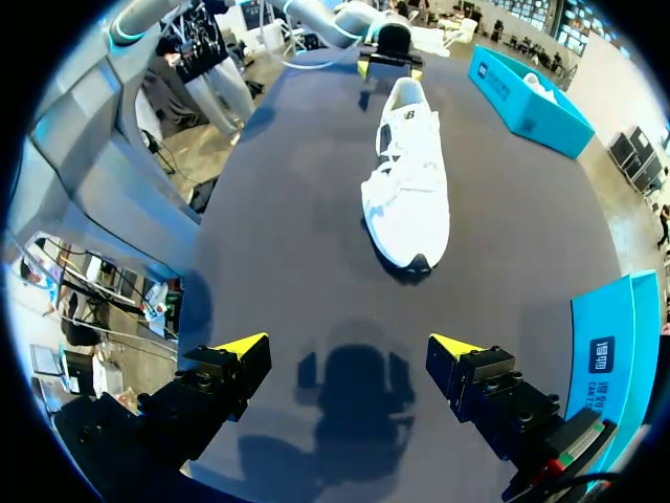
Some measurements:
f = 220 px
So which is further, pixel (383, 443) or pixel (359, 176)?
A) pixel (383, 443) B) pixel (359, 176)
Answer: B
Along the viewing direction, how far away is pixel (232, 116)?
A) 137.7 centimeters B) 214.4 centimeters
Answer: A
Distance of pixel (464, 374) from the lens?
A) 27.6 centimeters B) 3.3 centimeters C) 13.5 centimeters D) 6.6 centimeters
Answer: D
